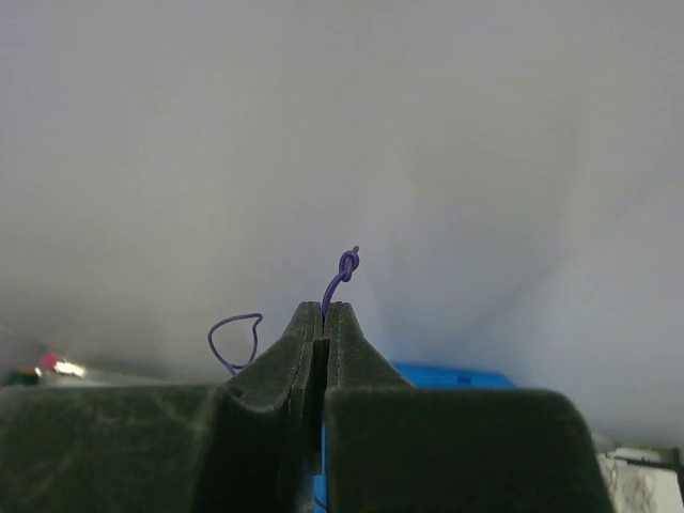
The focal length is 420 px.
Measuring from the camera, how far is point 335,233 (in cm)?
22.9

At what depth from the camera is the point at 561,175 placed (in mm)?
168

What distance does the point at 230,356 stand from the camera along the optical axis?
0.424 metres

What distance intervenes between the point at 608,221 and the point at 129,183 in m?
0.237

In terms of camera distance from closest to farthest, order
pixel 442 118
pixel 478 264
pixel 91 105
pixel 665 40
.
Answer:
pixel 665 40 < pixel 442 118 < pixel 91 105 < pixel 478 264

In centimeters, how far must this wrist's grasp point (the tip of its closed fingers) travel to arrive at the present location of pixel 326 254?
10.2

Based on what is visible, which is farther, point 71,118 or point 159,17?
point 71,118

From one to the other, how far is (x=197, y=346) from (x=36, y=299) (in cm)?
15.1

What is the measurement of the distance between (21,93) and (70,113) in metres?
0.019

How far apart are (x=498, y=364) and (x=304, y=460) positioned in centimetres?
30.7

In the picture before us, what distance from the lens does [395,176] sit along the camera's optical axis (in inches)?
7.27

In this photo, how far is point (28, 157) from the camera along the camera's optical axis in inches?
8.54

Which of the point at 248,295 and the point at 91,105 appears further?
the point at 248,295

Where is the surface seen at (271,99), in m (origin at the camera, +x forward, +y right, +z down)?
(0.161, -0.028, -0.061)

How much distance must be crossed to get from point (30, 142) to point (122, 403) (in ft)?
0.766

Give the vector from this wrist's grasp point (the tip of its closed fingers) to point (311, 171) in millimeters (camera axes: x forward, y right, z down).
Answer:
(42, -9, -59)

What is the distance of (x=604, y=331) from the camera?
0.271m

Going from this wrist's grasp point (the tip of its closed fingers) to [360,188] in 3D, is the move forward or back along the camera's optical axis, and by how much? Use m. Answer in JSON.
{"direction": "forward", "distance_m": 0.046}

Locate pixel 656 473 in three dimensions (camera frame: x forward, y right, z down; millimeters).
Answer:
(383, 288, 199)

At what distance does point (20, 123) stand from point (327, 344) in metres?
0.196

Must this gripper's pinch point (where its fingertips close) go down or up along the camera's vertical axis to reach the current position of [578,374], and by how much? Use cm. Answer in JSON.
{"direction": "down", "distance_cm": 7.2}

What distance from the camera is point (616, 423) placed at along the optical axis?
0.397 m

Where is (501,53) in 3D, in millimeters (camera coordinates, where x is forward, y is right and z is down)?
(131, 49, -64)

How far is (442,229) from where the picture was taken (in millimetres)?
211

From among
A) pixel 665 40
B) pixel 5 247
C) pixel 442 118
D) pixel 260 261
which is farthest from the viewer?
pixel 5 247

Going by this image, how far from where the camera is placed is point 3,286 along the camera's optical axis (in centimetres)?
37.0

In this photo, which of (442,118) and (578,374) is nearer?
(442,118)
